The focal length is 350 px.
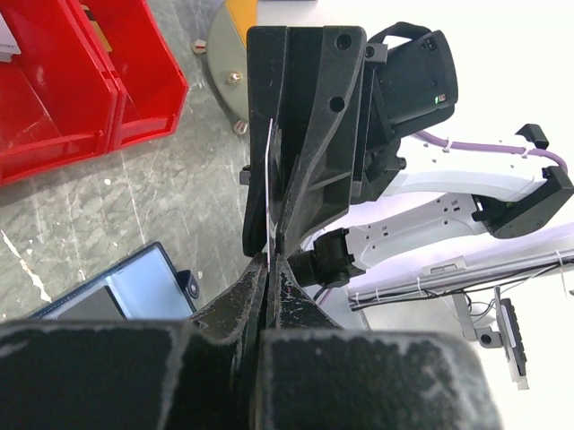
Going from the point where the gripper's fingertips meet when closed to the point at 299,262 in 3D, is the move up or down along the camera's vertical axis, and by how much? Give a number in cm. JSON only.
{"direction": "down", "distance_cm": 6.0}

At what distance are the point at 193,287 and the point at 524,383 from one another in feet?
2.229

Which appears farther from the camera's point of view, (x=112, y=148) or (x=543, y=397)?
(x=543, y=397)

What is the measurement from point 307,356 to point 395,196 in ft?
2.753

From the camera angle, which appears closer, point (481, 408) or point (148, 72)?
point (481, 408)

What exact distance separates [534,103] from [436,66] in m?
0.581

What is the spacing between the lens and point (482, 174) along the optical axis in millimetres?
356

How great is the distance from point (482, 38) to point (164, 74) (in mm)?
602

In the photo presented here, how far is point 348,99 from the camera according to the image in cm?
17.5

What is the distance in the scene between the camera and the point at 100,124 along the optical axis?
319 millimetres

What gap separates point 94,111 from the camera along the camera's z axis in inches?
12.42

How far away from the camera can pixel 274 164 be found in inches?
6.66

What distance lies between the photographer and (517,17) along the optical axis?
2.099 ft

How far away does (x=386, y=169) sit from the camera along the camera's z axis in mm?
323

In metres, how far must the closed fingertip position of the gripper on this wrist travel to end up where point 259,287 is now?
0.049

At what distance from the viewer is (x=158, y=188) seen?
43.4 centimetres

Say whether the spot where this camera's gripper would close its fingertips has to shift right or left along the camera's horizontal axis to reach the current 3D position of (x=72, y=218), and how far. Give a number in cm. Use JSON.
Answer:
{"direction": "left", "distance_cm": 20.0}

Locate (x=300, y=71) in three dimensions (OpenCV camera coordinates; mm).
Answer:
(8, -78, 188)

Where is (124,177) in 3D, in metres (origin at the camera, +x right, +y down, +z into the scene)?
(-0.182, -0.044, 0.392)

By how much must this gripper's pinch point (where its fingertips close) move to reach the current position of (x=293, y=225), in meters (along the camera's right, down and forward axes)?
(0.002, -0.015, 0.005)

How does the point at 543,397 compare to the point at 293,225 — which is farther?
the point at 543,397

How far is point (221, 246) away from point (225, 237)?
0.062 ft

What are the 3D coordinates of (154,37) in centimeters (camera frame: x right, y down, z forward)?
(-15.1, -20.7, 40.0)

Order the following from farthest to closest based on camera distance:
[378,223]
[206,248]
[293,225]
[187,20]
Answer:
[187,20] > [378,223] > [206,248] > [293,225]

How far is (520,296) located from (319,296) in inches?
18.32

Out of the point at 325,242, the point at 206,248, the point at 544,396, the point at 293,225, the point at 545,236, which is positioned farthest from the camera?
the point at 544,396

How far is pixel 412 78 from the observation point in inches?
10.05
